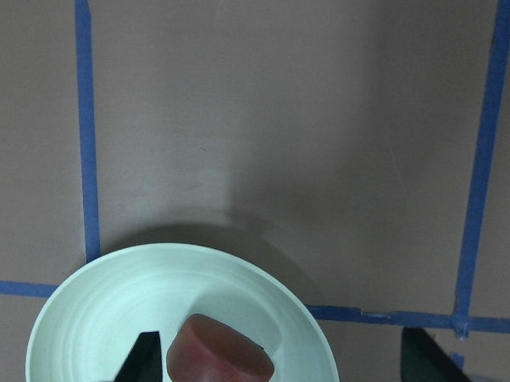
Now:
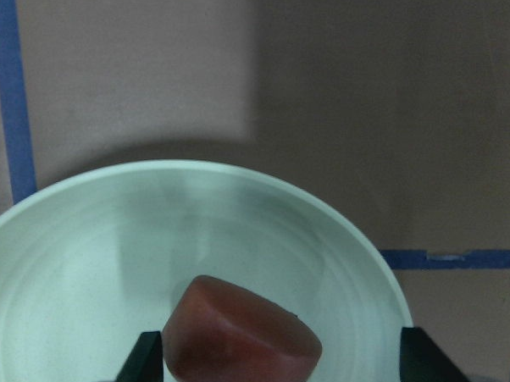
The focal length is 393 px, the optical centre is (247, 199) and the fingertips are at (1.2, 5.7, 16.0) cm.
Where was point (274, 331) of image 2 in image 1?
[237, 356]
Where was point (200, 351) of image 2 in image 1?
[188, 365]
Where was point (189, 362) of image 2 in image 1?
[181, 372]
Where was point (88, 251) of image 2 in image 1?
[127, 292]
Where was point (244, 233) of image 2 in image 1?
[226, 287]
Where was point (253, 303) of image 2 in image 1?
[227, 336]
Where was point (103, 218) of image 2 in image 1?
[137, 272]
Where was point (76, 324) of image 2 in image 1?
[118, 339]
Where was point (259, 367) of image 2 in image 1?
[225, 380]
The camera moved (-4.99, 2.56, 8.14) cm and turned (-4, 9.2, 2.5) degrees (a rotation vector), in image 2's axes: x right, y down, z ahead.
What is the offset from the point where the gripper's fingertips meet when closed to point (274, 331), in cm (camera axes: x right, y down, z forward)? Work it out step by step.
Same point in image 1: (237, 356)
Lens distortion: small
With the camera's turn undone = (237, 356) rotated by (4, -9.2, -2.5) degrees = (180, 329)
Disparity in x = 180 − 274 = -94 px
Pixels from centre = 180 − 247 = -67 px
Depth = (focal length × move right − pixels from centre × move ahead) ÷ disparity = (393 × (-4.99) − (-67) × 8.14) ÷ (-94) = (-1961.07 − (-545.38)) ÷ (-94) = -1415.69 ÷ (-94) = 15.1 cm
Right of the camera = (x − centre x) × depth ÷ focal length = (274 − 247) × 15.1 ÷ 393 = 1.0 cm
Down from the camera = (y − centre y) × depth ÷ focal length = (331 − 199) × 15.1 ÷ 393 = 5.1 cm
From the fingertips = (right, down, depth) − fingertips = (1.0, 5.1, 15.1) − (1.2, 5.7, 16.0) = (-0.2, -0.6, -0.9) cm
Between the fingers? yes
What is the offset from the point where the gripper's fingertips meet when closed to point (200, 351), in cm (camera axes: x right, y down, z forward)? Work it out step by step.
Same point in image 1: (188, 365)
Lens distortion: small
With the camera's turn undone = (188, 365) rotated by (4, -9.2, -2.5) degrees = (131, 343)
Disparity in x = 131 − 200 = -69 px
Pixels from centre = 131 − 247 = -116 px
Depth = (focal length × move right − pixels from centre × move ahead) ÷ disparity = (393 × (-4.99) − (-116) × 8.14) ÷ (-69) = (-1961.07 − (-944.24)) ÷ (-69) = -1016.83 ÷ (-69) = 14.7 cm
Right of the camera = (x − centre x) × depth ÷ focal length = (200 − 247) × 14.7 ÷ 393 = -1.8 cm
Down from the camera = (y − centre y) × depth ÷ focal length = (351 − 199) × 14.7 ÷ 393 = 5.7 cm
From the fingertips = (right, down, depth) − fingertips = (-1.8, 5.7, 14.7) − (1.2, 5.7, 16.0) = (-3.0, 0.0, -1.3) cm
Between the fingers? maybe
